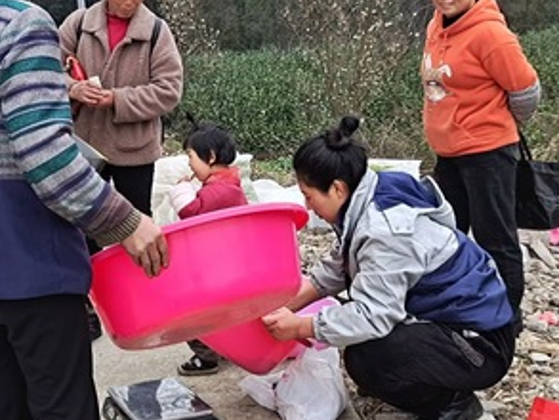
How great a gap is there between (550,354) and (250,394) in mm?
1405

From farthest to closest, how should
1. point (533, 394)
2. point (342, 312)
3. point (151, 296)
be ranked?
point (533, 394), point (342, 312), point (151, 296)

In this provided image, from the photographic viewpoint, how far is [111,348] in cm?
405

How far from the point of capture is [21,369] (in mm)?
2034

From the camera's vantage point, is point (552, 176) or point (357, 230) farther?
point (552, 176)

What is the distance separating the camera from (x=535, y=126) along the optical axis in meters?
7.78

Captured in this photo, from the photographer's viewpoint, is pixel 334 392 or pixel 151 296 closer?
pixel 151 296

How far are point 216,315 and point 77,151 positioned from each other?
2.59 ft

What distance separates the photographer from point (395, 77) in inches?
390

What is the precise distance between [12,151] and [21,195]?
0.10m

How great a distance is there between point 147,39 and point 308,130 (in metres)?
5.85

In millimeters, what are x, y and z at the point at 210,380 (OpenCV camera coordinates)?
(-280, 684, 3630)

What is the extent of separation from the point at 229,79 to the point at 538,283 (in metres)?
7.44

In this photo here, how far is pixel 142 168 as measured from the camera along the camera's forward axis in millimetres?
3699

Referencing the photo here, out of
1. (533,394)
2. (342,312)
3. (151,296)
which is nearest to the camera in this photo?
(151,296)

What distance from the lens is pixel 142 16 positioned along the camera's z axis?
3.66 m

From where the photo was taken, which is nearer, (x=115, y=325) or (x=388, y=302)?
(x=115, y=325)

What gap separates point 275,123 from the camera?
9.98 m

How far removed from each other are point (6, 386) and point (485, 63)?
7.28ft

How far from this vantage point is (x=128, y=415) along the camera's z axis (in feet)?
9.88

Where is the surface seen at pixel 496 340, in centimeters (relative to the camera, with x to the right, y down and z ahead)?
(71, 43, 304)

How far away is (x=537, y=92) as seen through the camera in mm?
3551

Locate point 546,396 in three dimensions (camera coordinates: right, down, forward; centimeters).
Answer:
(100, 70, 350)
